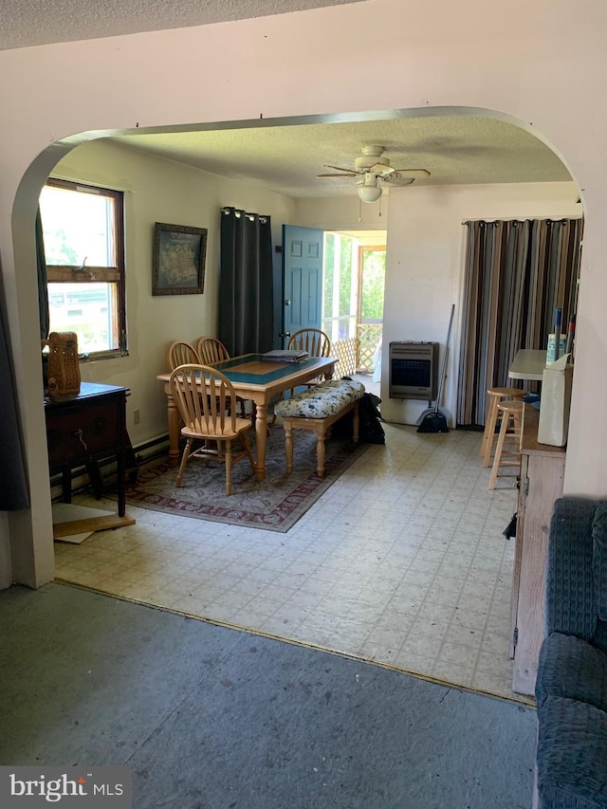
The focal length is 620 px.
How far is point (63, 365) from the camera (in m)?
3.109
